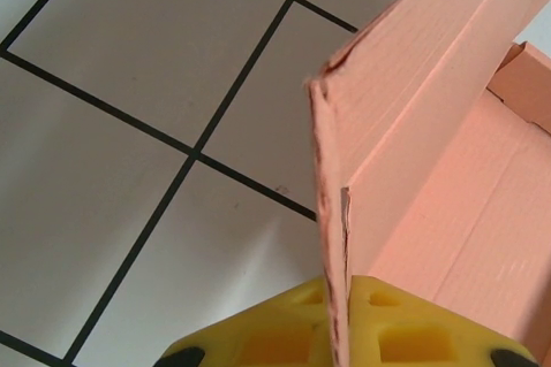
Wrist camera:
**Question:** Left or right of the gripper: the dark grid seen at (x=63, y=365)?
**Answer:** left

**Question:** Left/right offset of the paper box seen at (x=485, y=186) with respect to the end effector?
**Answer:** right by 7.6 cm

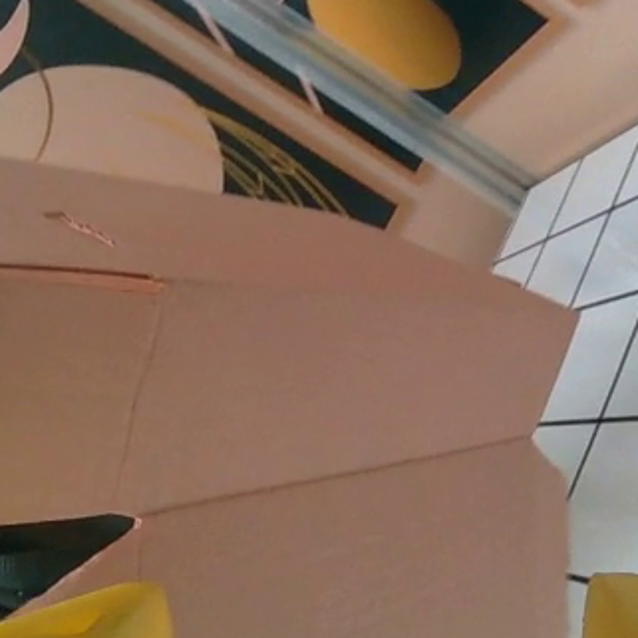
**Question:** Left or right of the gripper: the paper box seen at (x=20, y=340)?
**Answer:** left

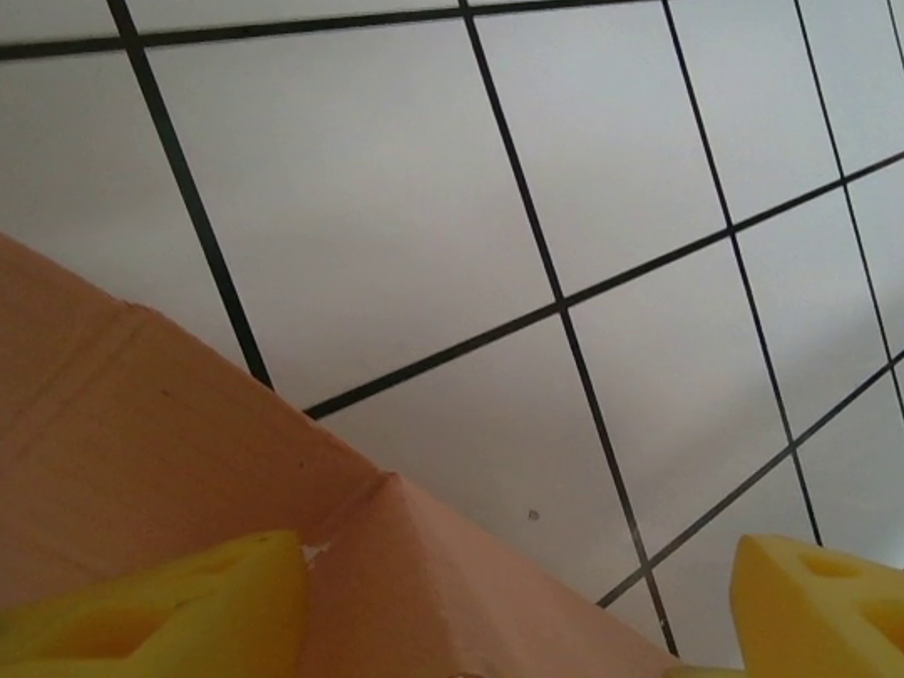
**Question:** Left or right of the gripper: the dark grid seen at (x=131, y=42)?
**Answer:** left

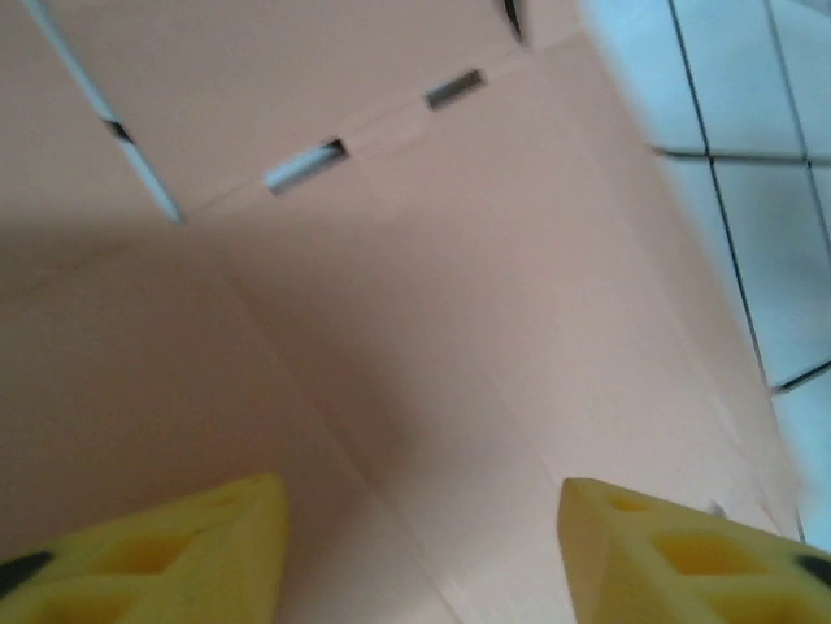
**Question:** Left or right of the gripper: the dark grid?
**Answer:** right

